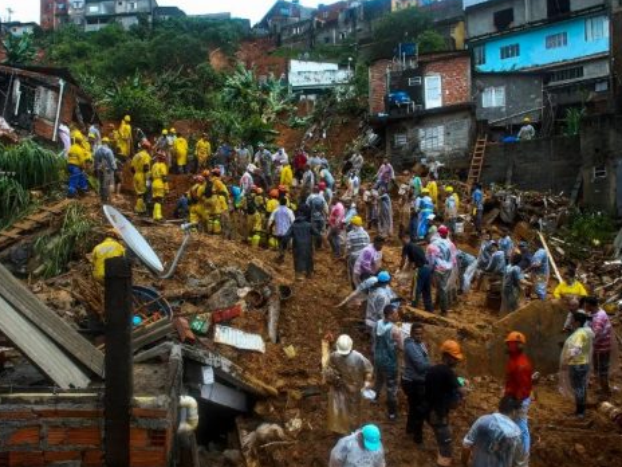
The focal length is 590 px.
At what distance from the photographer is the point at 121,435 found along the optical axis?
366 cm

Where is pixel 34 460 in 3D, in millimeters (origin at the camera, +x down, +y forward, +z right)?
(1451, 3629, -1764)

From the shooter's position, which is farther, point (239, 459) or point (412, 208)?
point (412, 208)

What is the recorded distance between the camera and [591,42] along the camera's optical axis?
3166 centimetres

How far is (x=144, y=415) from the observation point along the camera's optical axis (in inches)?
147

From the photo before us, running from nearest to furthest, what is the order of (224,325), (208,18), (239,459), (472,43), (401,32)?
1. (239,459)
2. (224,325)
3. (472,43)
4. (401,32)
5. (208,18)

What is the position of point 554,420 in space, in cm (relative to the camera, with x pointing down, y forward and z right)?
(254, 846, 328)

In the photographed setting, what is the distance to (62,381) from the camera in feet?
12.4

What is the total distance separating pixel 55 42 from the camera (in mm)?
43724

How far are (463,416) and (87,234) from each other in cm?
727

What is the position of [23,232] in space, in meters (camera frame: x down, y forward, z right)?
(-0.01, 11.25, -5.71)

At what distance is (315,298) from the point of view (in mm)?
10900

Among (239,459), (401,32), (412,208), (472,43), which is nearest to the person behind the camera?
(239,459)

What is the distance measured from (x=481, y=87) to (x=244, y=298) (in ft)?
73.6

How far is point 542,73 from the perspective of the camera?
29.8 meters

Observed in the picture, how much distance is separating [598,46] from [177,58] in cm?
2318

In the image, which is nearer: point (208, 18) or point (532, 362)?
point (532, 362)

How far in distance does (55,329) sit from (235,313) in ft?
15.5

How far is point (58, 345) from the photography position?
4.17 m

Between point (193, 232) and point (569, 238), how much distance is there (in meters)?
13.0

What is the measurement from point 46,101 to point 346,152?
47.2ft

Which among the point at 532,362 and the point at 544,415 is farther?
the point at 532,362

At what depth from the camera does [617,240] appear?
63.6 feet
